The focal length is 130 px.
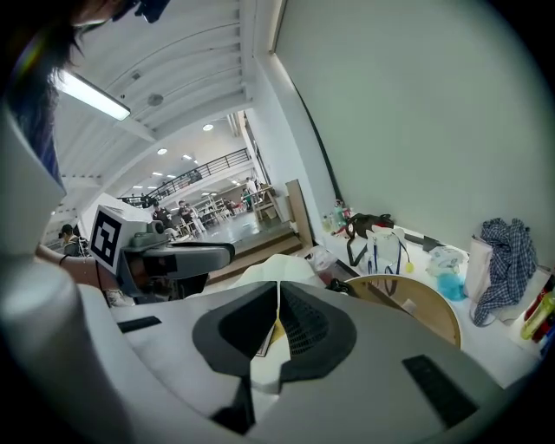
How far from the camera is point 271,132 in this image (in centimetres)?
172.1

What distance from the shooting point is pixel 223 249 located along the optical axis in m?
0.142

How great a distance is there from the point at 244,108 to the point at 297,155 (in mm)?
1834

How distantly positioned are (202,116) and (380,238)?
299.7 centimetres

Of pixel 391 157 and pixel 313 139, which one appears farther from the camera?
pixel 313 139

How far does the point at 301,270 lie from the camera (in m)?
0.837

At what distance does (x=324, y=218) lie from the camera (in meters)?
1.314

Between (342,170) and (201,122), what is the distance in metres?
2.558

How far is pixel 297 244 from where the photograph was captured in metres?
1.987

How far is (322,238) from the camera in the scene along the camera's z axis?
59.39 inches

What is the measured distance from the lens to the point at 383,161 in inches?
24.91

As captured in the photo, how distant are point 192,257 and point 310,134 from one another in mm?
1431

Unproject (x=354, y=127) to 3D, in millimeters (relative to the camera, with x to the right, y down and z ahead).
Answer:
(514, -628, 715)

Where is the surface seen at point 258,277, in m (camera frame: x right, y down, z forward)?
(-0.168, 0.487, 1.036)

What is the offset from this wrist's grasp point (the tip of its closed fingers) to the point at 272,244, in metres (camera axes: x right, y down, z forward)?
(-0.102, 0.391, 2.163)

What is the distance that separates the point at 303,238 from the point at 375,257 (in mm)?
1451

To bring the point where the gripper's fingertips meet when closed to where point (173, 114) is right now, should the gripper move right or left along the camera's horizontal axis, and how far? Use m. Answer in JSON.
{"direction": "left", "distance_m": 1.833}

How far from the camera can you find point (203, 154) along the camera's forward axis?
513.8cm

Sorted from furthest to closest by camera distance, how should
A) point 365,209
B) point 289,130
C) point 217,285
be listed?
point 217,285, point 289,130, point 365,209

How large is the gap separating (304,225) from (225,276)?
145.2 cm

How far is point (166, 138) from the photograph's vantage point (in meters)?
1.769

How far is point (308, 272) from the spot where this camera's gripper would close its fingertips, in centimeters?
77.3

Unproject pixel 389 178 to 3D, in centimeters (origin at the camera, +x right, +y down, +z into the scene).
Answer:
(67.6, -24.8, 64.1)

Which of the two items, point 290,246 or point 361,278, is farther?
point 290,246

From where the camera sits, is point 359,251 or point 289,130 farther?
point 289,130

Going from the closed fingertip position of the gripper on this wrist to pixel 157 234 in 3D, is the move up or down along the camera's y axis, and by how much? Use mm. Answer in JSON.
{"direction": "up", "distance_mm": 31}

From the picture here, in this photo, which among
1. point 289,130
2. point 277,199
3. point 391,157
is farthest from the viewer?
point 277,199
